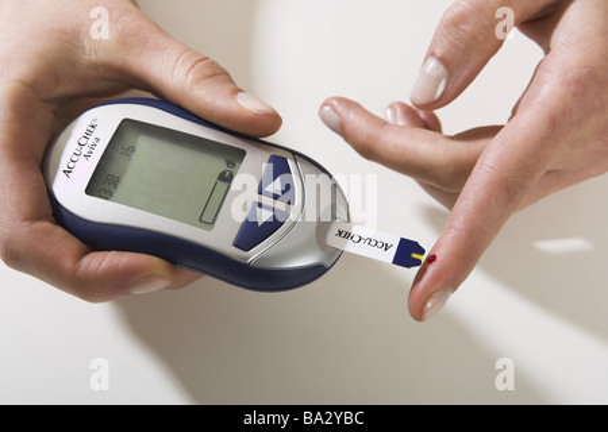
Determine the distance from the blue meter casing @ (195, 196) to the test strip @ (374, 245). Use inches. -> 2 inches
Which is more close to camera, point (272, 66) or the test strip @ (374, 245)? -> the test strip @ (374, 245)
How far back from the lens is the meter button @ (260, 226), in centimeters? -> 26 centimeters
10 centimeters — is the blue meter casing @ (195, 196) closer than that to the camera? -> no
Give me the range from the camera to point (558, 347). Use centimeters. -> 30 centimeters
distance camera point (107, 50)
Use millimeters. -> 287 millimeters
